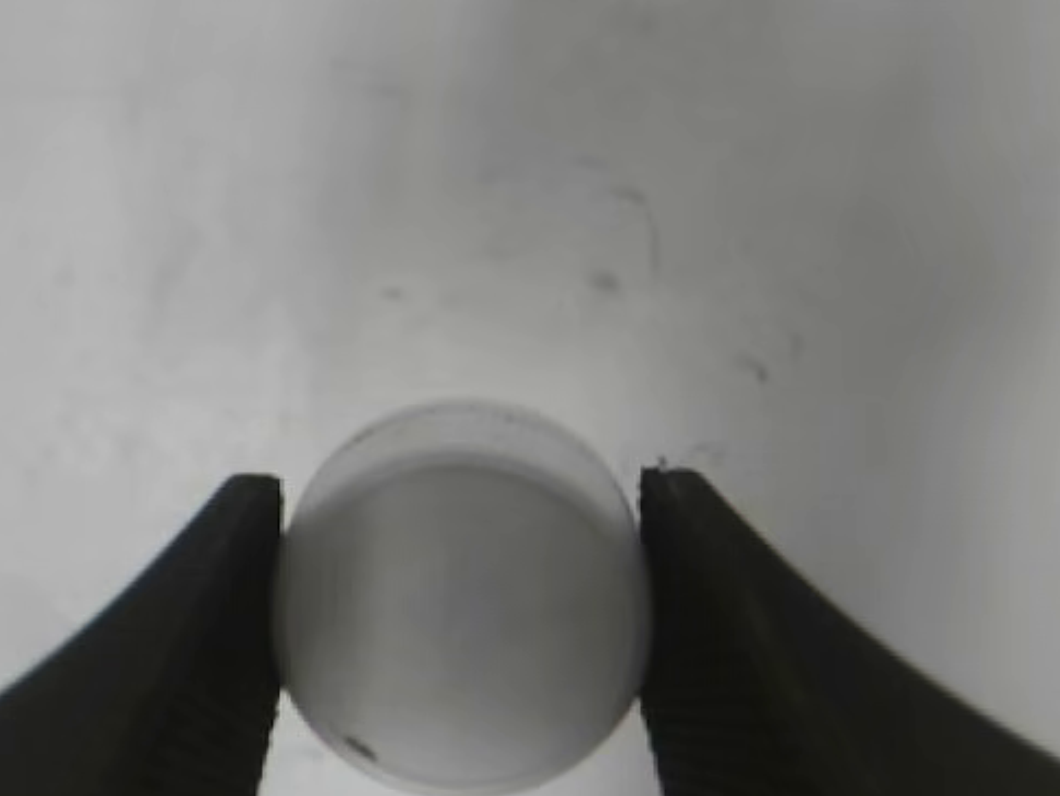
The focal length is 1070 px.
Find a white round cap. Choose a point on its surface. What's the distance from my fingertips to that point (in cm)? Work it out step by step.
Where the fingertips would meet: pixel (464, 555), depth ≈ 12.1 cm
White round cap: pixel (464, 595), depth ≈ 10.3 cm
Ahead = object depth - fingertip depth = 10.3 - 12.1 = -1.8 cm
Right of the fingertips ≈ 0.0 cm
Down from the fingertips ≈ 0.0 cm
Total distance = sqrt(ahead^2 + right^2 + down^2) = sqrt((-1.8)^2 + 0.0^2 + 0.0^2) = 1.8 cm
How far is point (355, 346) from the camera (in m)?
0.173
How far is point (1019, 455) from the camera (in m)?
0.173
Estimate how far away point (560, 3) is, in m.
0.160
